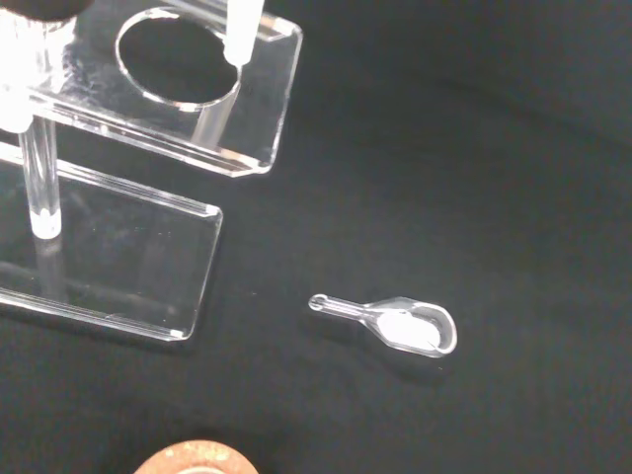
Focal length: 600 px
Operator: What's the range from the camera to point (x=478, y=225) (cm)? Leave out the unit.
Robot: 49.5
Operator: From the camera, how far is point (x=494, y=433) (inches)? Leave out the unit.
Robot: 16.5
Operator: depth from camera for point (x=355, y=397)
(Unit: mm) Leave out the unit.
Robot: 397
